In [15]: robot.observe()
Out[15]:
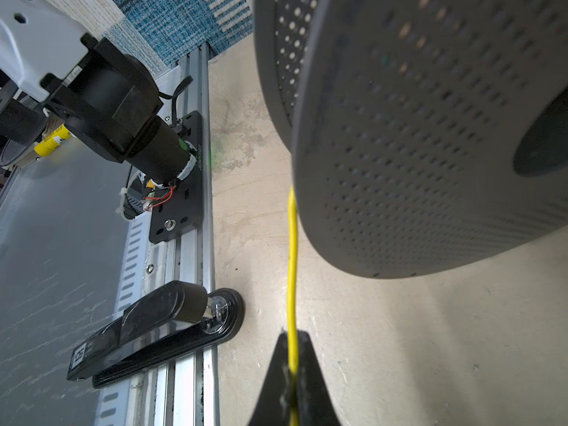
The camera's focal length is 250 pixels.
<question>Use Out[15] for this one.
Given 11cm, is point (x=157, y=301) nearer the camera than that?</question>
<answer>no</answer>
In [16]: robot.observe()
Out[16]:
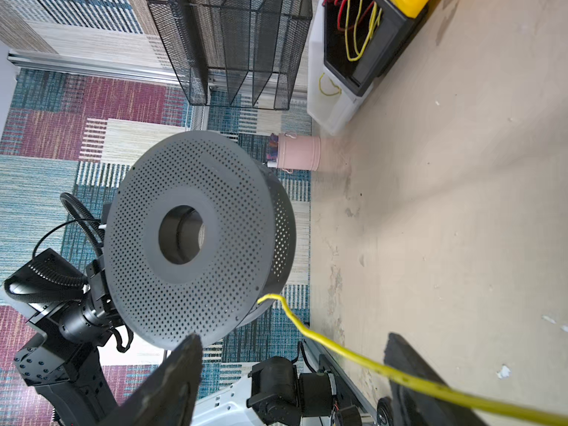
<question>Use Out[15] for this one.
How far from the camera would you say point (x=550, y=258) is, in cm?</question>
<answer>14.8</answer>
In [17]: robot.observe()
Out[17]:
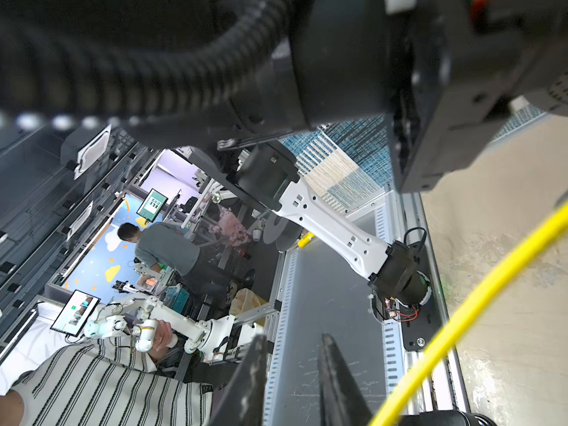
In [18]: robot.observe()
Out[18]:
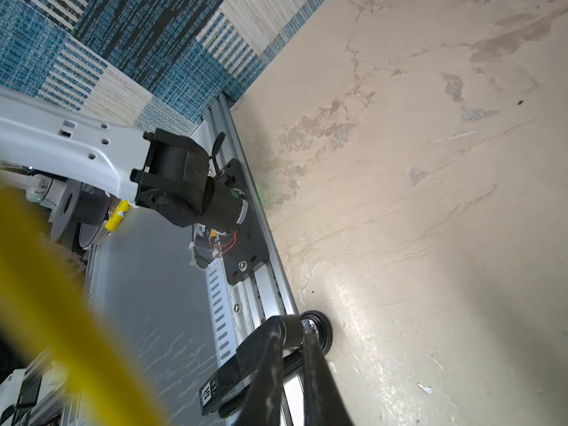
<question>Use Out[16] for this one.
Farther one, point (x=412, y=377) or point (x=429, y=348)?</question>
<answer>point (x=429, y=348)</answer>
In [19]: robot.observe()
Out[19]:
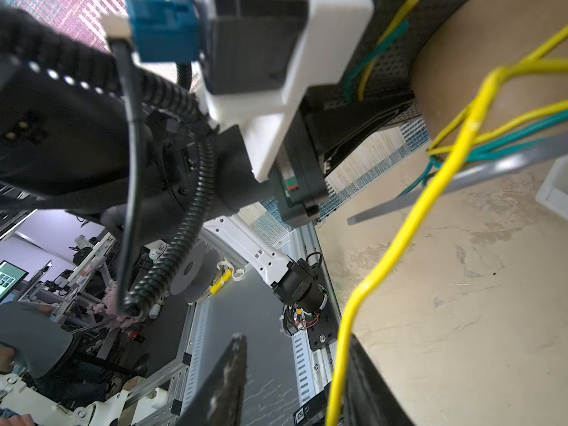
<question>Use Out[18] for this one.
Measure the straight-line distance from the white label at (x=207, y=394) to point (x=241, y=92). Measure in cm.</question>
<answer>54.6</answer>
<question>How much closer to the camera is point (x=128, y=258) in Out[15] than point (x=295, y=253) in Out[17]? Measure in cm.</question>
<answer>61.7</answer>
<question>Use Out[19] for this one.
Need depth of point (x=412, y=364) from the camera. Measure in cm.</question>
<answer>40.0</answer>
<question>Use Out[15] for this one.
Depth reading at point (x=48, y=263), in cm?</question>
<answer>39.0</answer>
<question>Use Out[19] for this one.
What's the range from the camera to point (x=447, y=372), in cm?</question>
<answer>36.2</answer>
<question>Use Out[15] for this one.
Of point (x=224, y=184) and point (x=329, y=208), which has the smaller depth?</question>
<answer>point (x=329, y=208)</answer>
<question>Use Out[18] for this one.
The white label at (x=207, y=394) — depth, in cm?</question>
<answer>26.3</answer>
